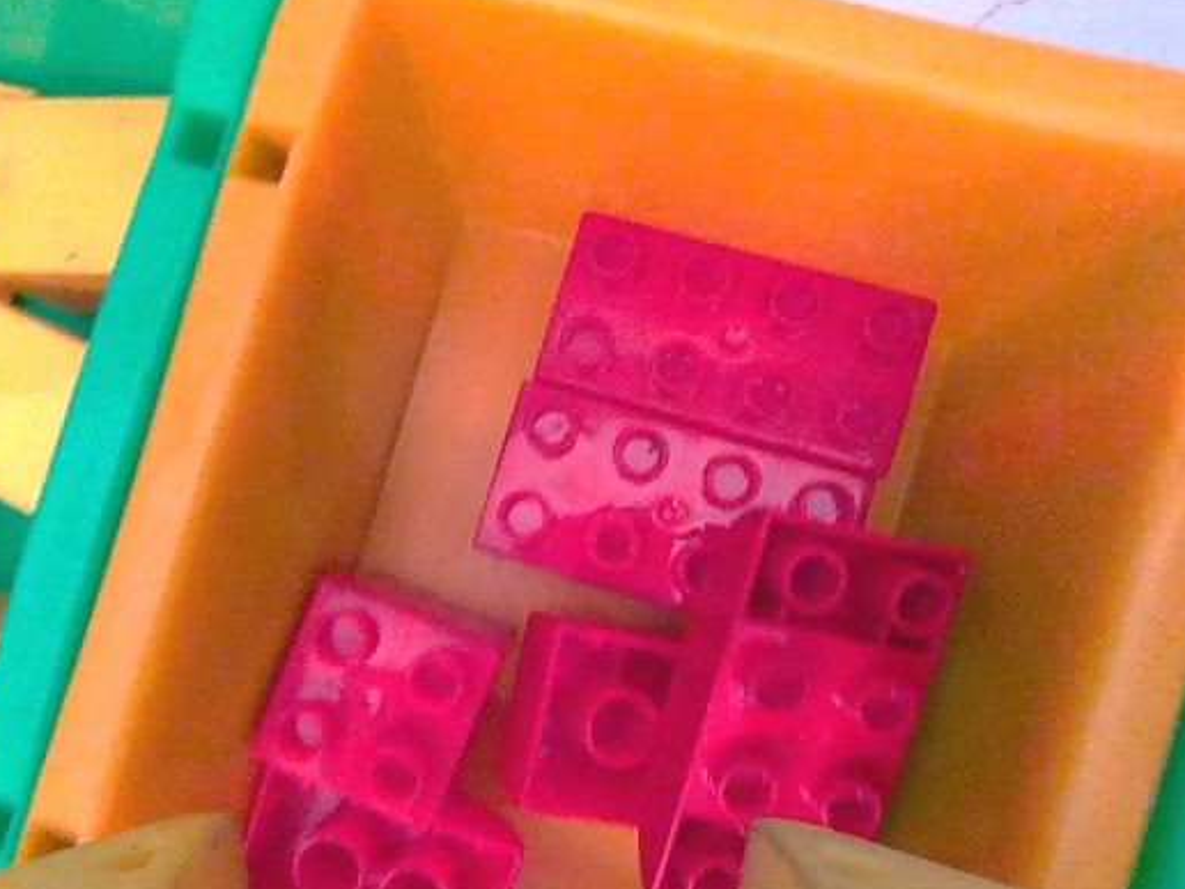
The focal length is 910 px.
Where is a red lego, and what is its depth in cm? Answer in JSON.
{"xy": [795, 359], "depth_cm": 15.4}
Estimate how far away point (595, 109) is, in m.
0.123
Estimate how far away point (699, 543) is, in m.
0.153
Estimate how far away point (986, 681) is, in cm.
12.0
